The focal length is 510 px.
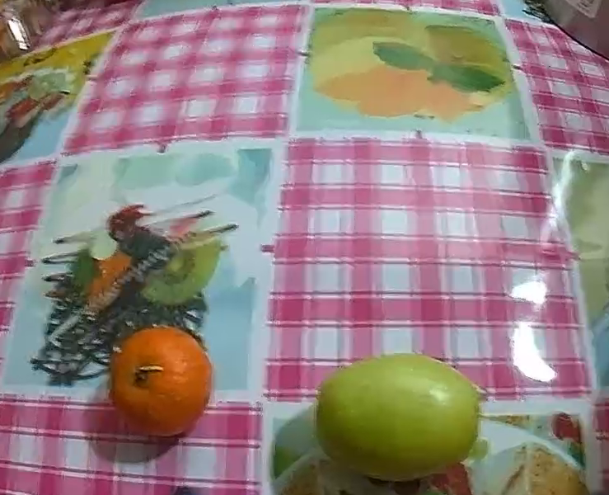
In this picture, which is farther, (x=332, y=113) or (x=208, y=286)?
(x=332, y=113)

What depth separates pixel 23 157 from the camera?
257 millimetres

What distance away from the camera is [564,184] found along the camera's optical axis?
215 millimetres

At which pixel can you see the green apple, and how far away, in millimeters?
[398,417], 133 millimeters

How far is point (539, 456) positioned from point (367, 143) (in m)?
0.155

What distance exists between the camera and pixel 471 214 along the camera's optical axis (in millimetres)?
209

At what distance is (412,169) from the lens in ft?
0.733

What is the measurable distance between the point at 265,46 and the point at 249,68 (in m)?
0.022

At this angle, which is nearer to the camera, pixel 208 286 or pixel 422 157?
pixel 208 286

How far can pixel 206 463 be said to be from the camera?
165 millimetres

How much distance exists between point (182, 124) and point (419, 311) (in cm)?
15.3

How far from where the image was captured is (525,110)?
241 millimetres

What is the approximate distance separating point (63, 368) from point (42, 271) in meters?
0.052

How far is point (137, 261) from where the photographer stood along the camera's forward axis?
212 mm

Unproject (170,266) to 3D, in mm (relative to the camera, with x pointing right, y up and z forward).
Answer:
(-57, -6, 209)

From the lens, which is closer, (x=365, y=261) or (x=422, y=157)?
(x=365, y=261)

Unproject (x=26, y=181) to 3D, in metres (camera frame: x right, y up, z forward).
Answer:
(-0.152, 0.043, 0.247)

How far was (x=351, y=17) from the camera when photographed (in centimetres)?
29.1
